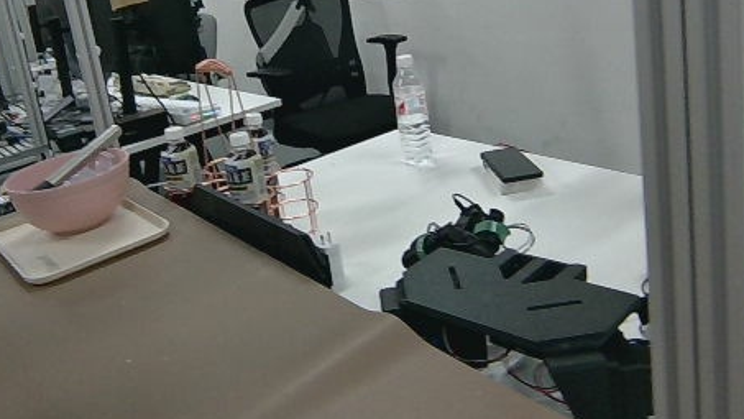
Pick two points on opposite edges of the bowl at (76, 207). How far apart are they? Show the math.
Physical size: about 16.9 cm
Opposite edges: (14, 203), (126, 184)
Apparent size = sqrt((126 - 14)^2 + (203 - 184)^2) = 114 px
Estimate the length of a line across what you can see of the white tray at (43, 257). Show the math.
Physical size: about 26.5 cm
Opposite edges: (0, 253), (166, 229)
Apparent size = sqrt((166 - 0)^2 + (253 - 229)^2) = 168 px
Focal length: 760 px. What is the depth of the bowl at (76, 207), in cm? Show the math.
Depth = focal length * physical size / apparent size = 760 * 16.9 / 114 = 112.7 cm
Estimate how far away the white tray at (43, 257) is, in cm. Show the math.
Depth = focal length * physical size / apparent size = 760 * 26.5 / 168 = 119.9 cm
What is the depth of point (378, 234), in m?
1.27
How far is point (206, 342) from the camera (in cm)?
83.0
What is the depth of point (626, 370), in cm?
67.1
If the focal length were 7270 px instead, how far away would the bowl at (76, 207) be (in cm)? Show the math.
Depth = focal length * physical size / apparent size = 7270 * 16.9 / 114 = 1077.7 cm
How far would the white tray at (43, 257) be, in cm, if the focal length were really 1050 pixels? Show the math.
Depth = focal length * physical size / apparent size = 1050 * 26.5 / 168 = 165.6 cm
